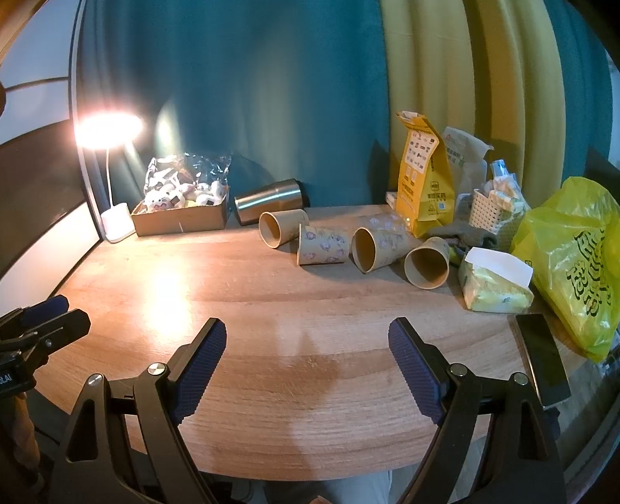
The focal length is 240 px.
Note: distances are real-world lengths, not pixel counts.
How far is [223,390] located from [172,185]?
49.5cm

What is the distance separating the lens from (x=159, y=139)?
0.496 metres

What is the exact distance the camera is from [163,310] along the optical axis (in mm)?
325

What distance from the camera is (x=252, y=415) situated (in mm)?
205

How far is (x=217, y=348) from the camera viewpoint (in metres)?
0.101

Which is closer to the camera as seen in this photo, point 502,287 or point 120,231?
point 502,287

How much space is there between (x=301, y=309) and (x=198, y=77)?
0.576 meters

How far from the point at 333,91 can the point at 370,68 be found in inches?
4.72

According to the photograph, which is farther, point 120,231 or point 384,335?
point 120,231

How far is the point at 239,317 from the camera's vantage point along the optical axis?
0.325 m

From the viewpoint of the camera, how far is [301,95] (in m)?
0.502

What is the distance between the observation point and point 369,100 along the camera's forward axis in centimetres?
52.0

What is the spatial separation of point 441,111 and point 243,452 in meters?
0.770

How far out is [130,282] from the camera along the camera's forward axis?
377 mm

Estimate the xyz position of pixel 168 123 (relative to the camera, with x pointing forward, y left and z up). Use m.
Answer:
(0.478, 0.360, 0.330)

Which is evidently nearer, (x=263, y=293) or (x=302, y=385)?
(x=302, y=385)

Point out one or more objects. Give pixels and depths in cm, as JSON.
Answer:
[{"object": "yellow pouch", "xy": [426, 182], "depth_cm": 43.0}, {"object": "patterned cup", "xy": [322, 245], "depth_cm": 39.2}, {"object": "lit lamp", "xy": [115, 221], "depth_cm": 51.1}, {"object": "wooden table", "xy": [272, 311], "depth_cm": 33.5}, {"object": "steel tumbler", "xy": [270, 200], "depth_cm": 54.4}]

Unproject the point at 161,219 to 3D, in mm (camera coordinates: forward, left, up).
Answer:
(507, 360, 80)
